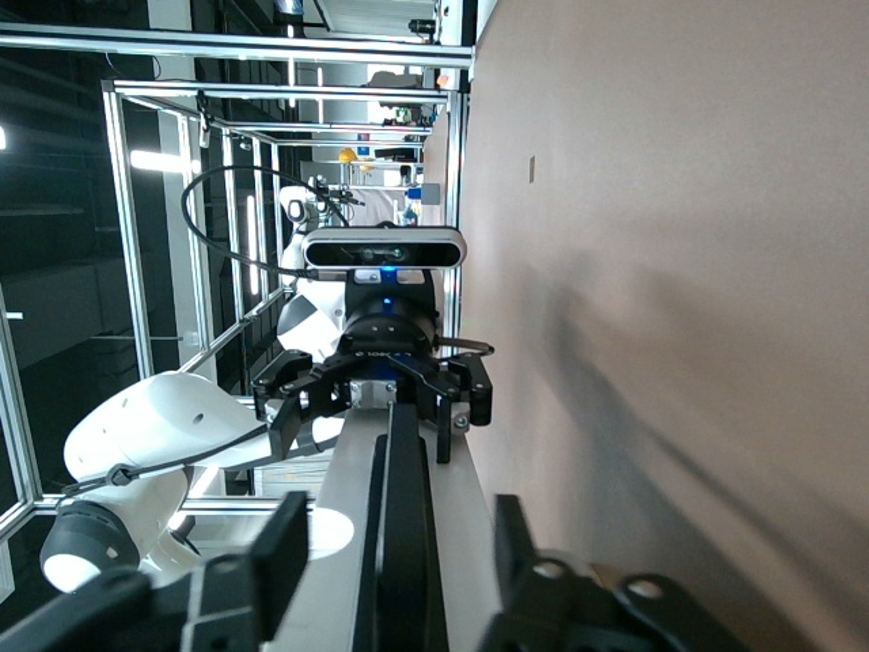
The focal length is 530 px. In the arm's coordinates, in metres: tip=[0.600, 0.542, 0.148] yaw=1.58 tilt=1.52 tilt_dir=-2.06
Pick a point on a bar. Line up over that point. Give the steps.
Bar: at (408, 545)
Going straight down, the gripper lands at: (851, 511)
Offset right in the image ≈ -0.004 m
Offset up in the image ≈ -0.008 m
Image right, in the arm's axes = (cos(yaw), sin(yaw)) = (cos(1.58), sin(1.58)) = (-0.009, 1.000)
Image up, in the arm's axes = (-sin(yaw), cos(yaw)) = (-1.000, -0.009)
Move = offset right × image right + offset up × image up = -0.004 × (-0.009, 1.000) + (-0.008) × (-1.000, -0.009) = (0.008, -0.004) m
Target = tip + move = (0.600, 0.542) + (0.008, -0.004) = (0.608, 0.538) m
Distance to move = √(0.008² + (-0.004)²) = 0.009 m
Lined up already (within 0.02 m)? 0.009 < 0.02, so yes
